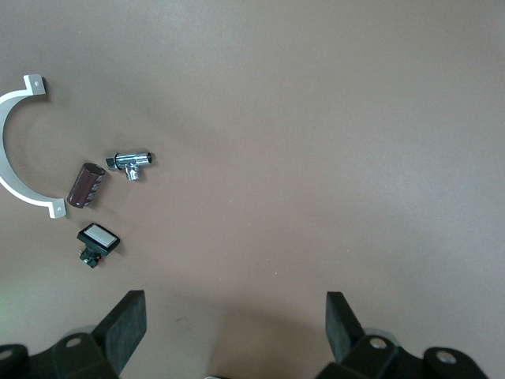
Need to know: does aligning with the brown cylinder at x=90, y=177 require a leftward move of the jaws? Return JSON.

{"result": true}

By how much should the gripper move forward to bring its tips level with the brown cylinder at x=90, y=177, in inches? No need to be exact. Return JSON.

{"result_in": 10}

